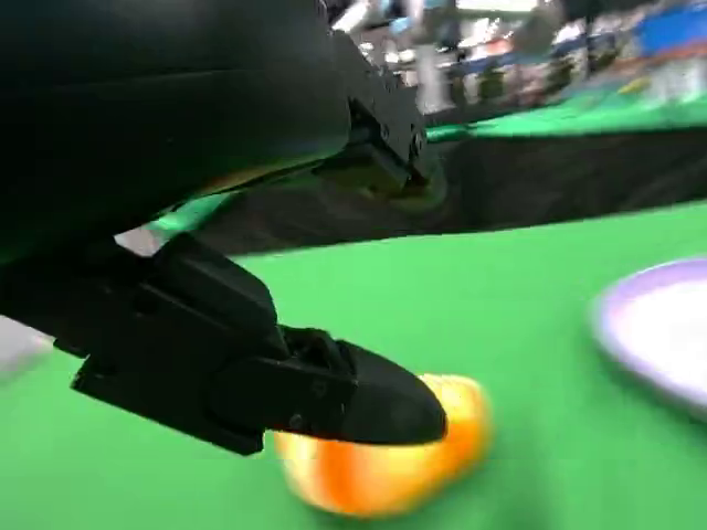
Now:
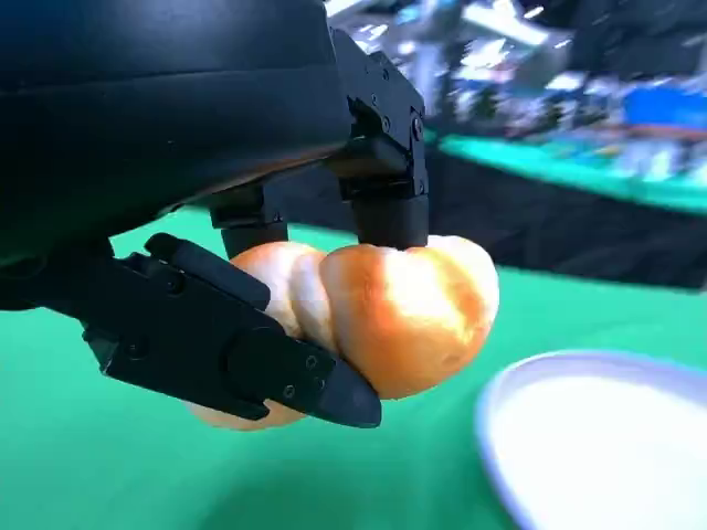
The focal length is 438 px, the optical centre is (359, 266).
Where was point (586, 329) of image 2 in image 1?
[668, 249]
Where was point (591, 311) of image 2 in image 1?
[667, 234]
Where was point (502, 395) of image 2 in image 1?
[614, 315]
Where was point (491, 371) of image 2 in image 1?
[595, 303]
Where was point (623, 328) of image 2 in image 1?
[703, 239]
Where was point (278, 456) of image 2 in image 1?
hidden
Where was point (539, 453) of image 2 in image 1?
[664, 347]
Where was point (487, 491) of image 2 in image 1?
[631, 384]
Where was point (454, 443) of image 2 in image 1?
[588, 360]
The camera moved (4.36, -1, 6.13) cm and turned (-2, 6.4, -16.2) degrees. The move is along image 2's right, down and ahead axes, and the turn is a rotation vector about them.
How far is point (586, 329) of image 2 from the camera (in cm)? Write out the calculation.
In image 1: (668, 249)
Lens distortion: small
With the camera's turn undone = (668, 249) rotated by (2, -6.4, 16.2) degrees = (595, 310)
Parallax in y = 310 - 329 = -19 px
Pixels from centre = 310 - 266 = 44 px
Depth = (focal length · move down - pixels from centre · move ahead) / parallax = (438 · (-1) - 44 · 6.13) / (-19) = (-438 - 269.72) / (-19) = -707.72 / (-19) = 37.2 cm
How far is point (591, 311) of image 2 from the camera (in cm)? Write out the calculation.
In image 1: (667, 234)
Lens distortion: small
With the camera's turn undone = (667, 234) rotated by (2, -6.4, 16.2) degrees = (598, 296)
Parallax in y = 296 - 311 = -15 px
Pixels from centre = 296 - 266 = 30 px
Depth = (focal length · move down - pixels from centre · move ahead) / parallax = (438 · (-1) - 30 · 6.13) / (-15) = (-438 - 183.9) / (-15) = -621.9 / (-15) = 41.5 cm
